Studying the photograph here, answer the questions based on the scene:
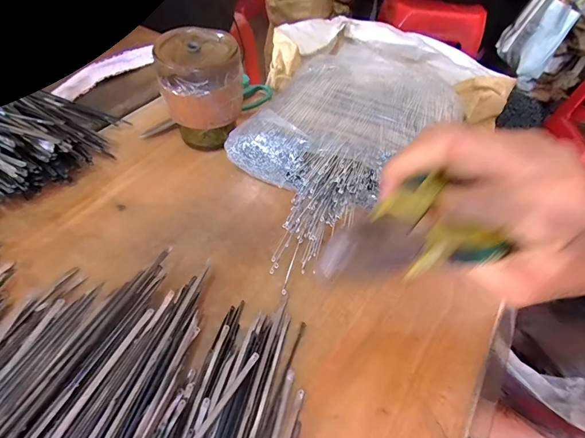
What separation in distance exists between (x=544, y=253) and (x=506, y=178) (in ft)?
0.122

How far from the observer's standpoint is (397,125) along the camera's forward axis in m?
0.346

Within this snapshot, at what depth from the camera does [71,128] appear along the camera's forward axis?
0.377m

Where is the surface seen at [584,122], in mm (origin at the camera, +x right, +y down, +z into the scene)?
(1362, -448, 1628)

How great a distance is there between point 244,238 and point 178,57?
0.190 meters

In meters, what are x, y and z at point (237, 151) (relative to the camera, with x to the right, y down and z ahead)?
(-0.056, -0.069, 0.355)

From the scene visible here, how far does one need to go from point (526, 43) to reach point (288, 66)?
1609 millimetres

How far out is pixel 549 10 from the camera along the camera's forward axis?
4.874 feet

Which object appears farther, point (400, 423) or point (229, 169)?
point (229, 169)

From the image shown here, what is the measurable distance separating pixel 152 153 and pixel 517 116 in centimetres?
166.5

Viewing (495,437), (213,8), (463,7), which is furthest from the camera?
(463,7)

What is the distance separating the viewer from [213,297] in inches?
11.68

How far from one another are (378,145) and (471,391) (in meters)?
0.214

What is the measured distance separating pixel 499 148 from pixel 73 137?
399 mm

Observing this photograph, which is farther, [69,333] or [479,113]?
[479,113]

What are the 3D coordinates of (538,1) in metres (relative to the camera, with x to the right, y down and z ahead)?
(1.105, -0.976, 1.567)

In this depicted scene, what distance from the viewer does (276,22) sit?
157.1 centimetres

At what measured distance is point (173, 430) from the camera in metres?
0.224

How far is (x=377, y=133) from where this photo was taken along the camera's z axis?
0.337 meters

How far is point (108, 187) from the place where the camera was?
37.1cm

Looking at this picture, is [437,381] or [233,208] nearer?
[437,381]

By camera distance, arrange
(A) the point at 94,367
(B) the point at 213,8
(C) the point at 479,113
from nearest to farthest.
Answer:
(A) the point at 94,367, (C) the point at 479,113, (B) the point at 213,8

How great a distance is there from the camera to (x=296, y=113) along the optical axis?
36.2cm
